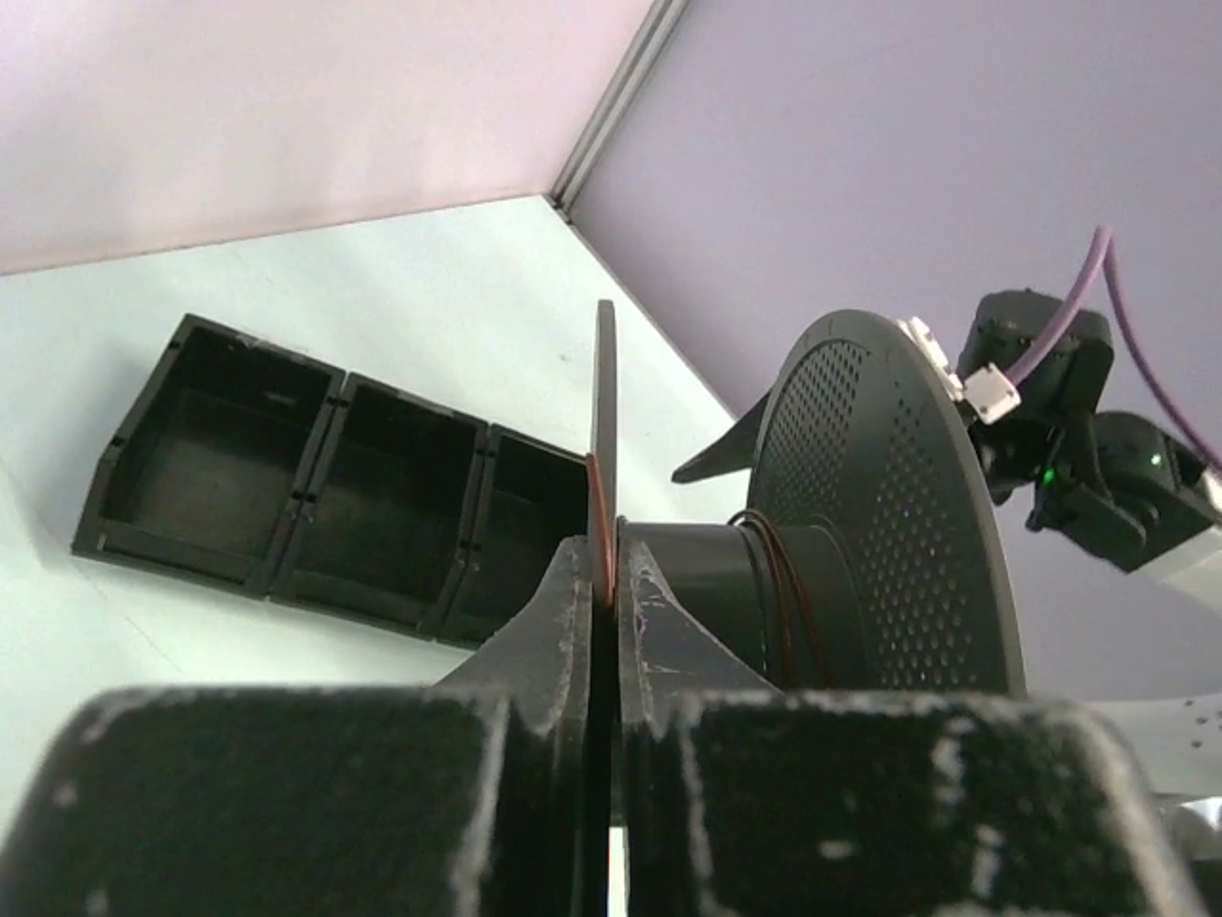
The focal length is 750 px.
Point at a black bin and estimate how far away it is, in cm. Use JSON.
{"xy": [201, 476], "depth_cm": 56.5}
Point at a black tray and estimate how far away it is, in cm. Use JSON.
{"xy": [531, 491], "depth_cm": 69.4}
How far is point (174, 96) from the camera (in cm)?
56.1
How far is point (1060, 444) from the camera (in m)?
0.406
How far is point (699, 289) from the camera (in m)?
0.989
